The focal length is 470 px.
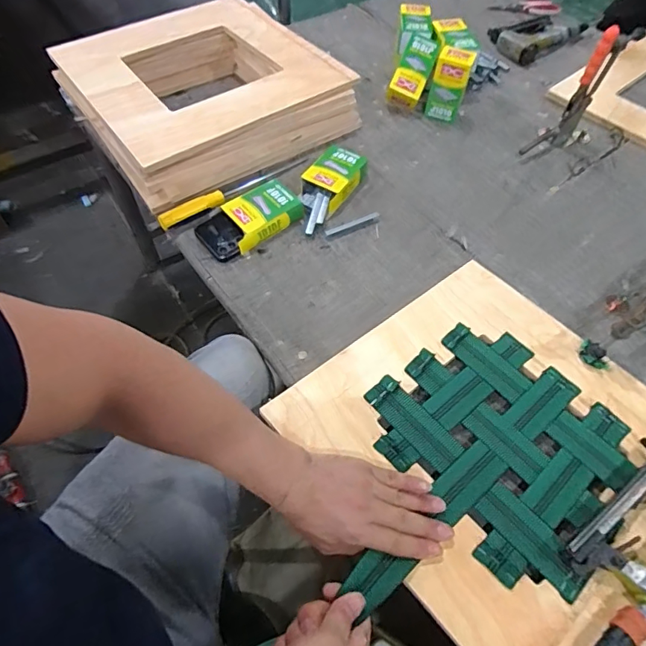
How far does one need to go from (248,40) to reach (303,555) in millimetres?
1038

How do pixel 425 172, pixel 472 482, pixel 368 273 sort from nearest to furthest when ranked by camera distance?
1. pixel 472 482
2. pixel 368 273
3. pixel 425 172

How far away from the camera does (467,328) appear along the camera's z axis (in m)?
0.65

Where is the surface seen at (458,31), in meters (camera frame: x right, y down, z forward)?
(0.276, -0.594, 0.956)

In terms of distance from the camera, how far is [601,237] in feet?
2.60

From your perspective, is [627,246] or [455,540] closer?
[455,540]

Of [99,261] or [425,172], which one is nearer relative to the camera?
[425,172]

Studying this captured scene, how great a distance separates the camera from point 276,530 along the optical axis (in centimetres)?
97.4

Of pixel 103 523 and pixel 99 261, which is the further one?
pixel 99 261

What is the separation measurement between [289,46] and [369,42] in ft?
1.05

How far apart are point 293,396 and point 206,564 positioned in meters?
0.21

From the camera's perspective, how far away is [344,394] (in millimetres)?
596

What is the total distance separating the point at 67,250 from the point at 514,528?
1.44 m

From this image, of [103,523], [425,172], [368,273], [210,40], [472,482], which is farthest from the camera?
[210,40]

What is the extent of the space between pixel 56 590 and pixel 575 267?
773 mm

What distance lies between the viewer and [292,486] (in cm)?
49.0

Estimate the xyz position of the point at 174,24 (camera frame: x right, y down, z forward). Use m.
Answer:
(-0.296, -0.595, 0.937)

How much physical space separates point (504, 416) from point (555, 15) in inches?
43.47

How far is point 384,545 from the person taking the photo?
18.82 inches

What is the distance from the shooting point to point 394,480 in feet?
1.66

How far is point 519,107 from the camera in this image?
990mm

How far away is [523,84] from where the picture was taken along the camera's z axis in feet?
3.41

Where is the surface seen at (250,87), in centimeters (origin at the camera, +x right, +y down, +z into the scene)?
(-12.9, -42.3, 84.2)
